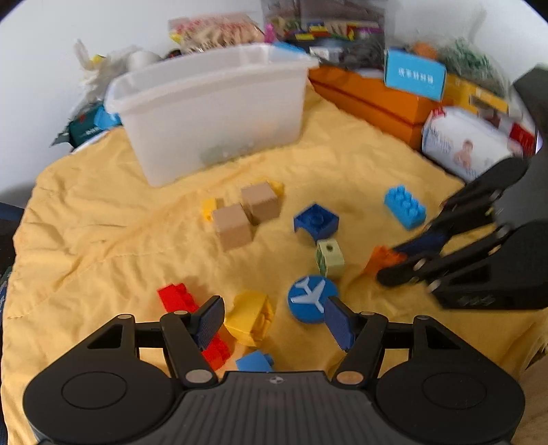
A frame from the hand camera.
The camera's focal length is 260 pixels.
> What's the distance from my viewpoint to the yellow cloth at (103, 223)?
roughly 0.266 m
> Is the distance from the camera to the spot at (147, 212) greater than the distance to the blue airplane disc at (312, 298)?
yes
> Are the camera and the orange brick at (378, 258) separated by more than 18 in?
no
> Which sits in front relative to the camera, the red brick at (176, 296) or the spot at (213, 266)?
the red brick at (176, 296)
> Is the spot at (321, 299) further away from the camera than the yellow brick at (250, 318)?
yes
